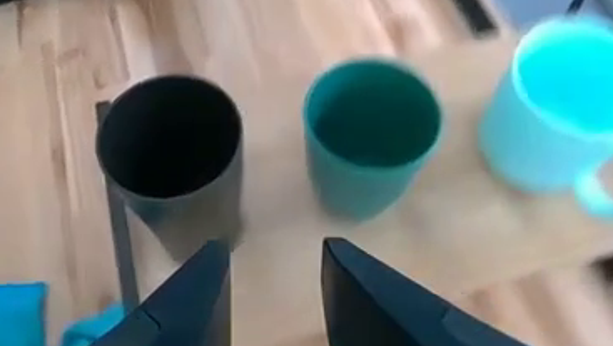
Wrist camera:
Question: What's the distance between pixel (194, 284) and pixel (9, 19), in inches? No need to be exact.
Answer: 29 in.

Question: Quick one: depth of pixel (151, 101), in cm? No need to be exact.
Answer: 30 cm.

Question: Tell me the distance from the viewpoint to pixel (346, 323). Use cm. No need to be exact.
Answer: 9 cm.

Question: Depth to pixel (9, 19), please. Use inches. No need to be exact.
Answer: 26 in.

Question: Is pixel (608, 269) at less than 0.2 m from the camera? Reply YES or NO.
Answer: NO.

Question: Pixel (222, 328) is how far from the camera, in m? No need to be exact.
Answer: 0.09 m.

